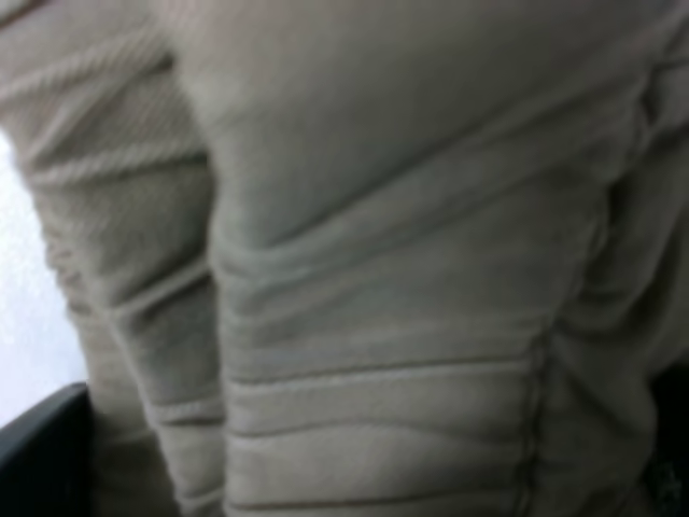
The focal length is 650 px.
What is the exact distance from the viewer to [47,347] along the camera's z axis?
0.110 meters

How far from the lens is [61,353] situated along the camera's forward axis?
11.0 centimetres

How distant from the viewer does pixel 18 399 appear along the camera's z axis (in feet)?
0.365

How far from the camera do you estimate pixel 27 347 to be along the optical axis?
4.30 inches

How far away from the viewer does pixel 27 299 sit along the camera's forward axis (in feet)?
0.352
